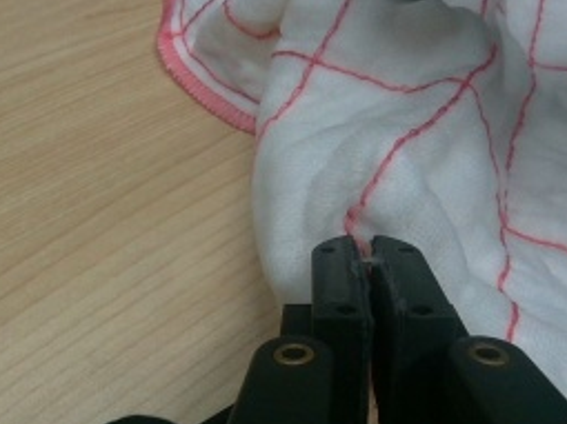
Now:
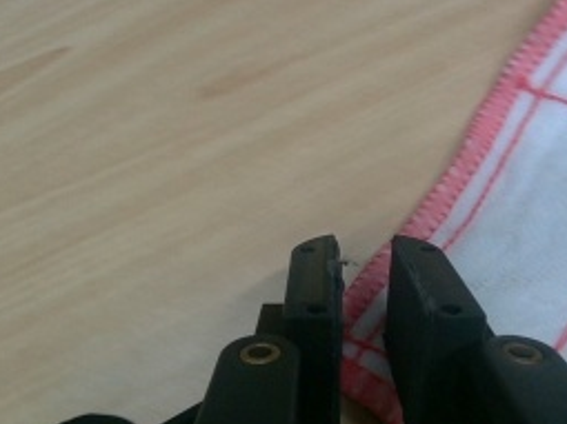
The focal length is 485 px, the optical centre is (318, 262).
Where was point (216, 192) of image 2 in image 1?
out of view
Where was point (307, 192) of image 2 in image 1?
out of view
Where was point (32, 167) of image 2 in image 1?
out of view
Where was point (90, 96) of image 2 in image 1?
out of view
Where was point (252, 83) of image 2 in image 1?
out of view
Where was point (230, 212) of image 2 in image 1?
out of view
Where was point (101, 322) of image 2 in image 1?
out of view
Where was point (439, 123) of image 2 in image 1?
out of view
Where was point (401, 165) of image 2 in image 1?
out of view
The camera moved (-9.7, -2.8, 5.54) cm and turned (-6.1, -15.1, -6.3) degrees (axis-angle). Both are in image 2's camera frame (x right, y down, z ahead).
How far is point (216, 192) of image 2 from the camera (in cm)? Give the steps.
Same point in image 1: out of view, so can't triangulate
Estimated depth ≈ 13.7 cm
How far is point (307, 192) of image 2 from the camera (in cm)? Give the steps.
Same point in image 1: out of view, so can't triangulate
Estimated depth ≈ 13.2 cm
